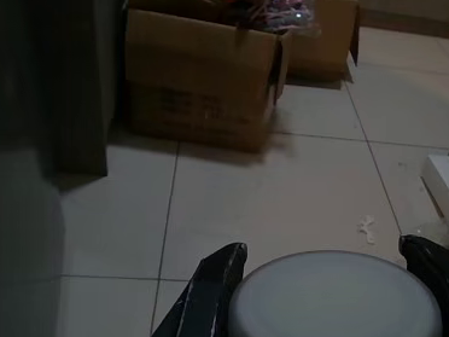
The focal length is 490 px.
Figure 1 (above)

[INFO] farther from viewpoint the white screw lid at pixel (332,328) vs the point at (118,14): The point at (118,14).
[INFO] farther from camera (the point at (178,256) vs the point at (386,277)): The point at (178,256).
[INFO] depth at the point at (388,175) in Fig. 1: 138.3 cm.
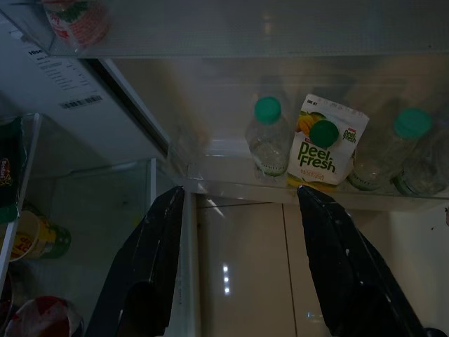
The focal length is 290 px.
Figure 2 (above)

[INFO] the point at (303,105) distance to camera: 31.0 cm.
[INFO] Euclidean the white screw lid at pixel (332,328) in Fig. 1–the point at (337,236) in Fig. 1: 113.5 cm.
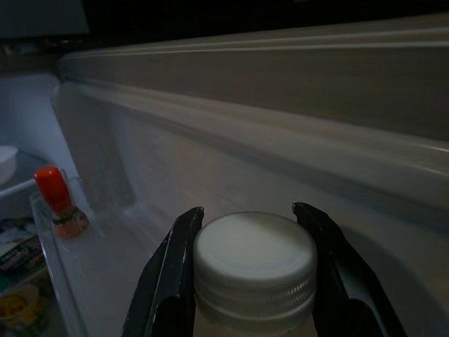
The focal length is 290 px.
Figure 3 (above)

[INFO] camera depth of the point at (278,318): 7.1 cm.
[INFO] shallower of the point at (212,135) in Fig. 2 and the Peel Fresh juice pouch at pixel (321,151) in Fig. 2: The Peel Fresh juice pouch at pixel (321,151) in Fig. 2.
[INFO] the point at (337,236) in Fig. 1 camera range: 116.9 cm.
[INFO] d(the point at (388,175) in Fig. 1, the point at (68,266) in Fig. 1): 87.8 cm.
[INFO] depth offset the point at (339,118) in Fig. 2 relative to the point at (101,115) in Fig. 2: -15.9 cm.
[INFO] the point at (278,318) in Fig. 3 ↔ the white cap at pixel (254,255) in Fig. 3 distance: 1.6 cm.
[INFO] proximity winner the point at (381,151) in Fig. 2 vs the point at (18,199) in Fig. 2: The point at (381,151) in Fig. 2.
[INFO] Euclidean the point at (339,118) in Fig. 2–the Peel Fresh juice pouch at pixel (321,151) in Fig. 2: 5.0 cm.
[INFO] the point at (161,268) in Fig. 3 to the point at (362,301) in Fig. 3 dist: 4.8 cm.
